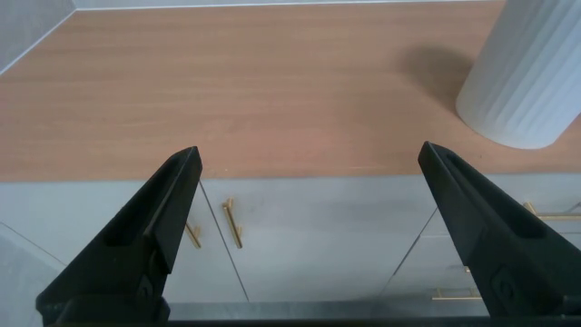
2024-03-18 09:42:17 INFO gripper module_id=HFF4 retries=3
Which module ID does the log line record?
The log line records the module ID as HFF4.
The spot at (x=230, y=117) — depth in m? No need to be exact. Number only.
0.48
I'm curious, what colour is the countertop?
Light brown
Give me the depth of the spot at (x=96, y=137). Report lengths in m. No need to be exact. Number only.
0.45
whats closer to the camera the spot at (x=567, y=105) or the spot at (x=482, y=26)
spot at (x=567, y=105)
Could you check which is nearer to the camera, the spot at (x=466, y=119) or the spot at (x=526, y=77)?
spot at (x=526, y=77)
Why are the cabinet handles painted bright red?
They aren't red; they're gold-coloured.
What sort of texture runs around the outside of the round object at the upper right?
Vertical ribs
